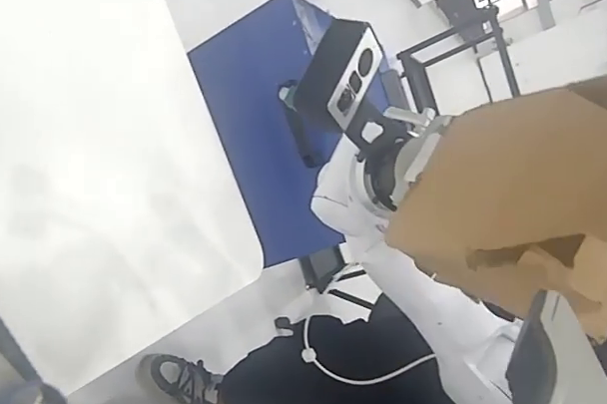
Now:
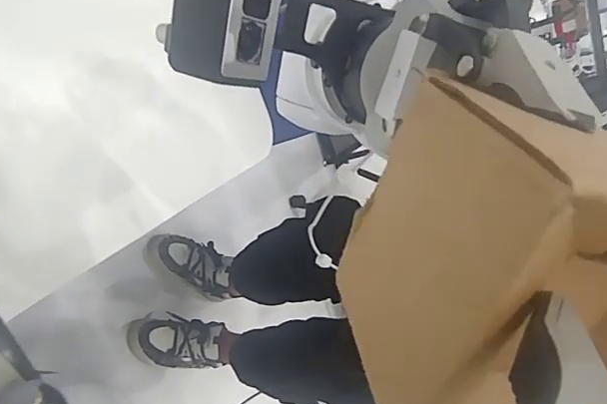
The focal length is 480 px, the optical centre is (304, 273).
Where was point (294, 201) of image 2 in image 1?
[278, 322]
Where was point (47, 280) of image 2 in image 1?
[78, 376]
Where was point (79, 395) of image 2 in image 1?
out of view
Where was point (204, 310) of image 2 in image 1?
out of view
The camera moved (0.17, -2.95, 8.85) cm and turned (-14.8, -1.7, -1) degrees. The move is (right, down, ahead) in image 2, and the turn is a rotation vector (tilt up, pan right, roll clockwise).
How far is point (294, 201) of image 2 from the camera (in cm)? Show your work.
Match in image 1: (278, 322)
Lens distortion: small
Corrected for the turn = (278, 322) rotated by (14.8, 1.7, 1) degrees = (292, 197)
Shift in y = 197 - 201 = -4 px, too small to triangulate
Depth by eye: about 188.9 cm
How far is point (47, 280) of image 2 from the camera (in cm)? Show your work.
Match in image 1: (78, 376)
Lens distortion: small
Corrected for the turn = (78, 376) rotated by (14.8, 1.7, 1) degrees = (99, 246)
Shift in x = 99 - 47 = 52 px
Pixels from centre = 99 - 304 = -205 px
Depth = (focal length * move right - pixels from centre * move ahead) / shift = (480 * 0.17 - (-205) * 8.85) / 52 = (81.6 - (-1814.25)) / 52 = 1895.85 / 52 = 36.5 cm
